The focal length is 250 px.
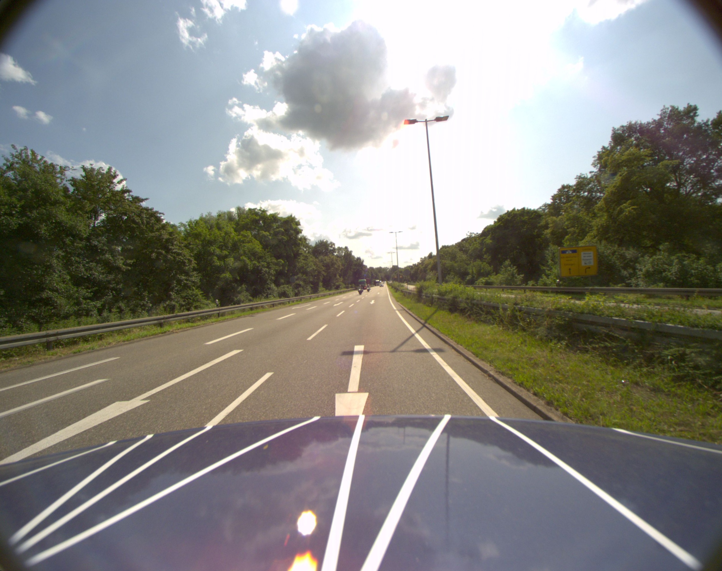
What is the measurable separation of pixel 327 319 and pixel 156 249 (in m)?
11.4

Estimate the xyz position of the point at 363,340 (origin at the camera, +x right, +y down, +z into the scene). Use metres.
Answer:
(0.02, 1.61, 7.90)

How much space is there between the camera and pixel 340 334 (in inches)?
353

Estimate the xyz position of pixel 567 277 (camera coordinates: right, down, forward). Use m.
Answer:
(15.48, -0.81, 19.14)

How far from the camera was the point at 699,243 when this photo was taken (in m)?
20.8

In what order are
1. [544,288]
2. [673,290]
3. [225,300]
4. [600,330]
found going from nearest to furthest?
[600,330] → [673,290] → [544,288] → [225,300]

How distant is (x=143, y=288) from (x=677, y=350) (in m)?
21.4

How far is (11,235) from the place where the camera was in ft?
28.5

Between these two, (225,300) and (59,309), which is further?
(225,300)

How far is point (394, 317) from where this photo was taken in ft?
42.5

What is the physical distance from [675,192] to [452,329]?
34.1 metres

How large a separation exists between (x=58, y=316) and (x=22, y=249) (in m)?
3.26

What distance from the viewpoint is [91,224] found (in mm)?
11842

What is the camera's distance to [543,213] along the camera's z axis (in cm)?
5270

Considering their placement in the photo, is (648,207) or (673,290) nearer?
(673,290)

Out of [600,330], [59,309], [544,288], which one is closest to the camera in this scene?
[600,330]

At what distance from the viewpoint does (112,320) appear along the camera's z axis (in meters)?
11.7

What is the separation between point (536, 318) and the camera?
5743 millimetres

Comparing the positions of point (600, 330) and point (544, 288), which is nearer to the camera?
point (600, 330)

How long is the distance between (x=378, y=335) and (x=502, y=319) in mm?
3693

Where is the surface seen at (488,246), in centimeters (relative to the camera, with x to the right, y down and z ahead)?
(2979, -987, 5992)

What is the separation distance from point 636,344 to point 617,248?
72.6ft

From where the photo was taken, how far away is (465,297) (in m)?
9.91
